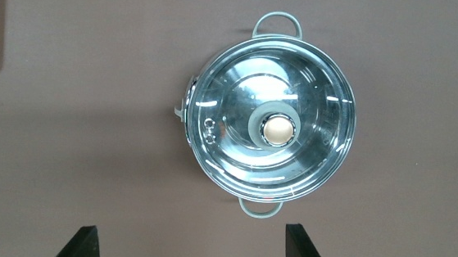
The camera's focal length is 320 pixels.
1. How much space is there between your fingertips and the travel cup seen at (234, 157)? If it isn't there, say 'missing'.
missing
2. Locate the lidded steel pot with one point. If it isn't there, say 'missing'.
(269, 128)
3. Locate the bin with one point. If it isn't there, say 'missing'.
missing
